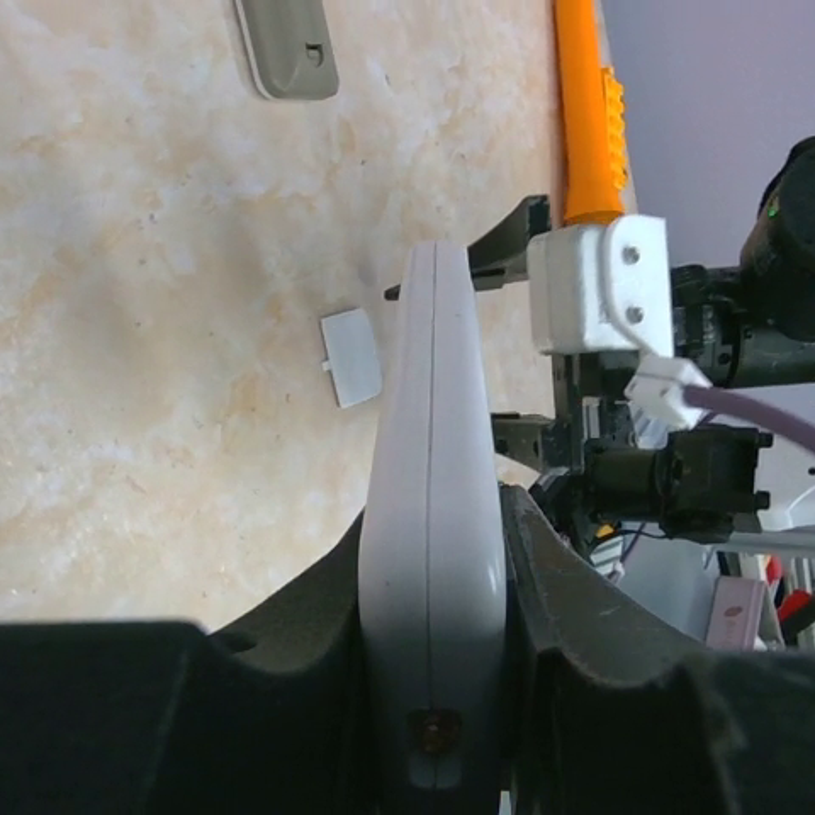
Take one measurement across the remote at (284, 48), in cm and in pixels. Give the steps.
Physical span ≈ 4.2 cm
Endpoints: (248, 57), (330, 38)
Apparent span = √((330 - 248)² + (57 - 38)²) = 84 px
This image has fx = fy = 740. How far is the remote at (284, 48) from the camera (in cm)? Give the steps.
Depth = focal length · physical span / apparent span = 740 · 4.2 / 84 = 37.0 cm
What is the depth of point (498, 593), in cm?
8.3
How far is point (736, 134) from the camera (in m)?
0.751
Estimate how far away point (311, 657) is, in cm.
7.0
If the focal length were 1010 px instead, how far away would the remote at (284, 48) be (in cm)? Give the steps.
Depth = focal length · physical span / apparent span = 1010 · 4.2 / 84 = 50.5 cm
